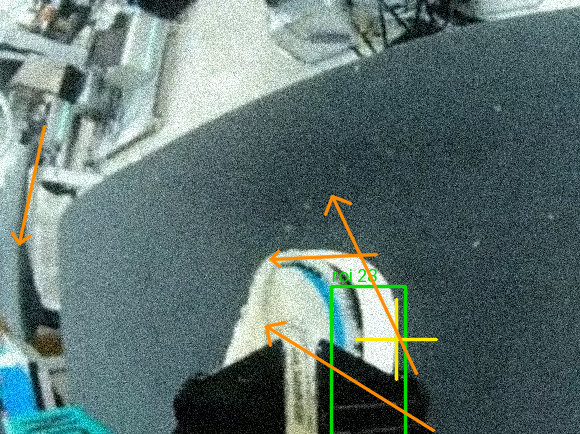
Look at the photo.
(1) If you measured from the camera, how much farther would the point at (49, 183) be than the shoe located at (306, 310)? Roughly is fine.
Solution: 0.87 meters
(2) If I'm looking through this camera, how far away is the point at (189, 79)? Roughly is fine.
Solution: 1.60 meters
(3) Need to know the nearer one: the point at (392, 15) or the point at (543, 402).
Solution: the point at (543, 402)
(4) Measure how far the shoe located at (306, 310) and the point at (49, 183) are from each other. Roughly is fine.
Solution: 1.25 meters
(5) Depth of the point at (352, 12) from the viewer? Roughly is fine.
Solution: 0.83 meters
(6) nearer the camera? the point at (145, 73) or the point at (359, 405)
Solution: the point at (359, 405)
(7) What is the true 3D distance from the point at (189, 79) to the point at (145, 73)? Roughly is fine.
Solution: 0.28 meters
